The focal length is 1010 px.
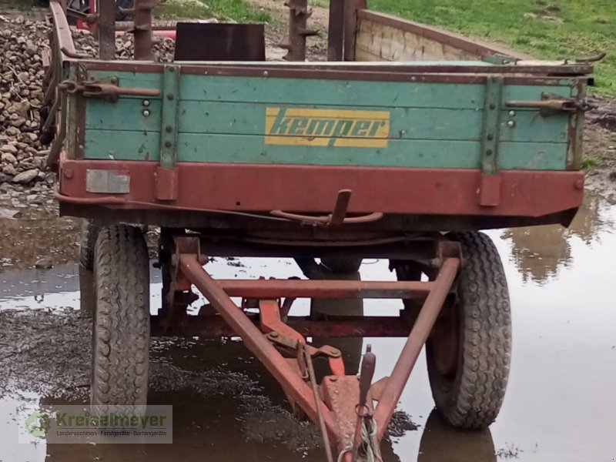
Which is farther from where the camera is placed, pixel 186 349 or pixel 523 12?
pixel 523 12

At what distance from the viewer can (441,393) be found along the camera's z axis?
4777 millimetres

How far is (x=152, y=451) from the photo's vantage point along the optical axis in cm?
432

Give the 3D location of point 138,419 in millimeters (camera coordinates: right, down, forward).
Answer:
(-733, 812, 4340)

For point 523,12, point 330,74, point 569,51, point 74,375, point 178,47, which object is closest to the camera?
point 330,74

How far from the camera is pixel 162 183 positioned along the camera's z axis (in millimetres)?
3863

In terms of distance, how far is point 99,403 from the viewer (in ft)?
13.6

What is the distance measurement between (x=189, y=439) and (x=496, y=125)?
1.91 meters

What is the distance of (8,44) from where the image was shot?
10.2m

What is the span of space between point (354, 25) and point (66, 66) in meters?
3.38

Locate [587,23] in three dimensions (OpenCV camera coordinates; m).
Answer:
(5.70, -4.24, 20.53)

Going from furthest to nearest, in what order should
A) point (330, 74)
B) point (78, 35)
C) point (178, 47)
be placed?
point (78, 35) → point (178, 47) → point (330, 74)

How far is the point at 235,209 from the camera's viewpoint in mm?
3971

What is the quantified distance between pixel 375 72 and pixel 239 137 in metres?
0.59

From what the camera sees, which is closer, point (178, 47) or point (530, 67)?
point (530, 67)

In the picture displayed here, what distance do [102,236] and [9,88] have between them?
554 cm

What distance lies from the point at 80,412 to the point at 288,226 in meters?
1.33

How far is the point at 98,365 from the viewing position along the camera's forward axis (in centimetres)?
409

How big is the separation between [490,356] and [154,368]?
1792mm

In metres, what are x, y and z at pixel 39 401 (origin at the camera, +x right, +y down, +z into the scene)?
(-1.25, 0.79, 4.69)

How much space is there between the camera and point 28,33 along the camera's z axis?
35.9 feet

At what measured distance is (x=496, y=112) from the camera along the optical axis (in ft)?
13.1
